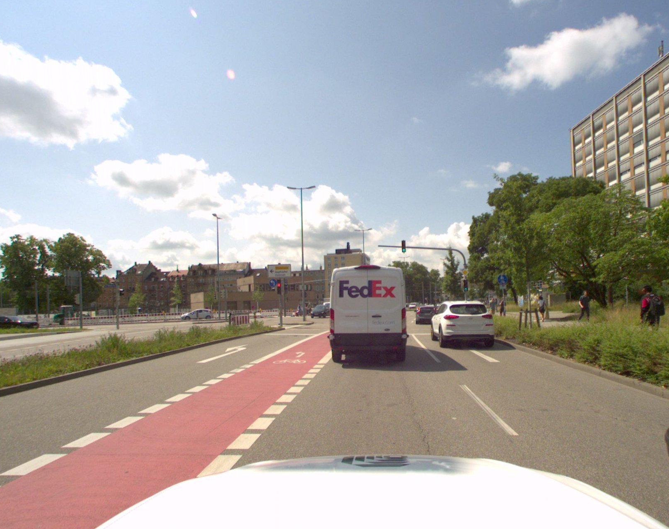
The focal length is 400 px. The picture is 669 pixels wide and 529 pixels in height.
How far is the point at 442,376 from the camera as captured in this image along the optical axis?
8.13 m

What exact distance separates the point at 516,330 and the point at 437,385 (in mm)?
9234

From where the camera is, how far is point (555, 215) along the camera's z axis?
25.5m

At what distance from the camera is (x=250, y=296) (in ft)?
251

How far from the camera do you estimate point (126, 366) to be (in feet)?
35.1

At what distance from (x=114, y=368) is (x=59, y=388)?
2.30m

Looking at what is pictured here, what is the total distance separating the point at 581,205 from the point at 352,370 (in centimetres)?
2212

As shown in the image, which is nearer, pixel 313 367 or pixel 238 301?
pixel 313 367

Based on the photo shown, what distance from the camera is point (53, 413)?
20.0ft

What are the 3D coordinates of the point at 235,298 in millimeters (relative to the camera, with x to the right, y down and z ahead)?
(-17666, 6326, 74787)

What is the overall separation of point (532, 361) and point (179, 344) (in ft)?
36.9

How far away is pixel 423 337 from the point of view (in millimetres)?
17953

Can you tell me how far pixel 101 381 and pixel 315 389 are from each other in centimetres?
456

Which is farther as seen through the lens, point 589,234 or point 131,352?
point 589,234

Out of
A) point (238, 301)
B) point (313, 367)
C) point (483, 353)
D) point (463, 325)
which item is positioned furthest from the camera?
point (238, 301)

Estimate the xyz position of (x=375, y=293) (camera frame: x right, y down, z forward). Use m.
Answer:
(1.05, 0.72, 9.91)

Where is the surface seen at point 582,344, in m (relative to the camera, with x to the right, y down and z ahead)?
(5.91, 1.87, 8.96)

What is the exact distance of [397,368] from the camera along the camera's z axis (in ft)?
30.6

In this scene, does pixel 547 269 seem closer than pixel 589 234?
Yes

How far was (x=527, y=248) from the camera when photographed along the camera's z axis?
47.0ft

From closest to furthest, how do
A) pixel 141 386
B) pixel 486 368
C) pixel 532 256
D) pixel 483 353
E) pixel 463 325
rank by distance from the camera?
pixel 141 386
pixel 486 368
pixel 483 353
pixel 463 325
pixel 532 256

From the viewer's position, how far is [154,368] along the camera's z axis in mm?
10120

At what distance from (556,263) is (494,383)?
21535 mm
